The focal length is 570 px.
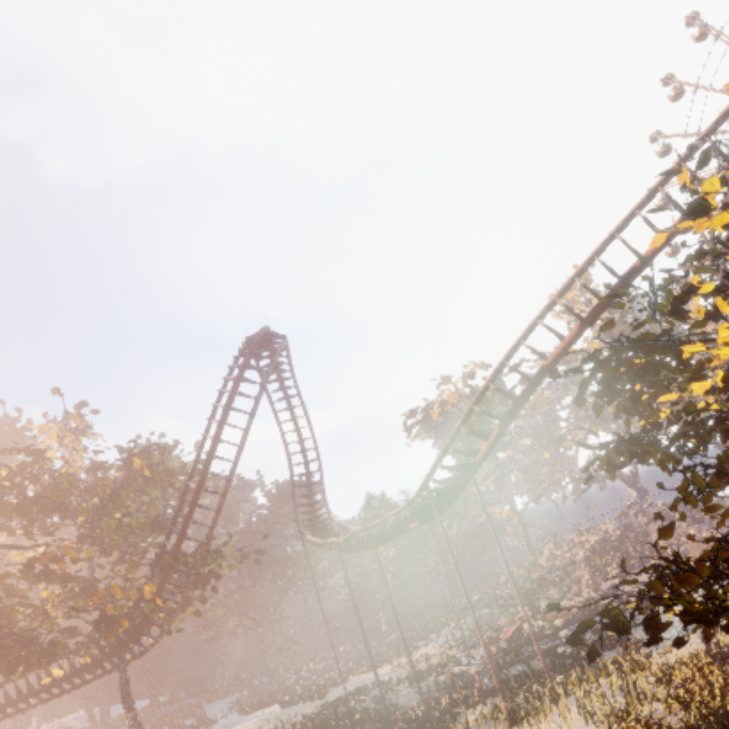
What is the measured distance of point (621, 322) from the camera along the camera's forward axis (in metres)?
66.5

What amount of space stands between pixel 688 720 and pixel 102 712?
8408cm

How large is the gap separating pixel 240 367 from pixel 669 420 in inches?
1087

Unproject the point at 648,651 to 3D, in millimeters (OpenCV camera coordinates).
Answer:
(12348, 12498, 22295)

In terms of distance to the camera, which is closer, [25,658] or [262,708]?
[25,658]

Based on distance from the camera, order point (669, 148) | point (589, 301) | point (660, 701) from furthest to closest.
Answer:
point (589, 301) → point (669, 148) → point (660, 701)

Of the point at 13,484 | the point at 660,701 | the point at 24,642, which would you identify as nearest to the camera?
the point at 660,701

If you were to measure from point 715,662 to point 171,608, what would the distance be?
92.8ft

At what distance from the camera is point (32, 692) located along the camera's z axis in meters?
35.3

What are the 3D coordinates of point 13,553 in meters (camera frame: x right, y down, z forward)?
(-18.01, 10.17, 32.16)

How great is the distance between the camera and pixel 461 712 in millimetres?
24677

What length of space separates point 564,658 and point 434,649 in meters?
22.0

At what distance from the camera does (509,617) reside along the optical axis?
168 ft

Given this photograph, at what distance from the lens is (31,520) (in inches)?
1205

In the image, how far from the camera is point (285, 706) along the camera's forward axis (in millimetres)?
42418

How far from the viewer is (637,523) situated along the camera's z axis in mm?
58670

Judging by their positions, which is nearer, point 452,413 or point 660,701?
point 660,701

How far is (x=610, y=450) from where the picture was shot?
5.76 metres

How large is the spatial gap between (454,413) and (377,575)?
27489mm

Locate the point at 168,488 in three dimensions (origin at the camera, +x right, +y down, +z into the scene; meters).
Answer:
(-12.18, 8.17, 38.21)

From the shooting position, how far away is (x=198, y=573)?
105 feet

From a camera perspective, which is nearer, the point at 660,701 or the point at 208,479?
the point at 660,701

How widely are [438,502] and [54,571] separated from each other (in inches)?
780
